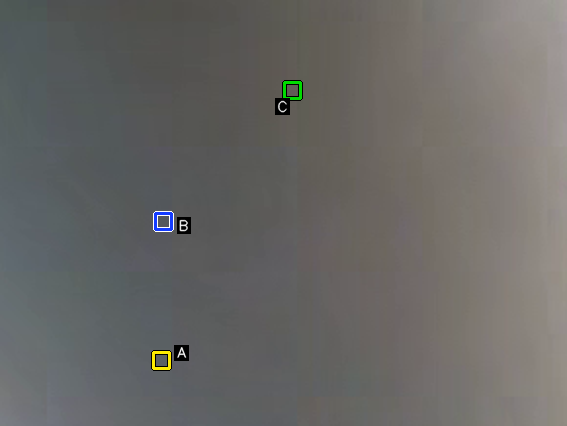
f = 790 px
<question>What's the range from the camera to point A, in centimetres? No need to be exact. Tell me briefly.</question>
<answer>Depth: 5 cm.</answer>
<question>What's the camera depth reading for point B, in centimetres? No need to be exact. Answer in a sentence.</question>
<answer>It's about 4 cm away.</answer>
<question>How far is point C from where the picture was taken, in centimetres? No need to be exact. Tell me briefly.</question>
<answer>Estimated at 4 cm.</answer>
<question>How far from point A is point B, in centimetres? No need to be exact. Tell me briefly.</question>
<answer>~1 cm</answer>
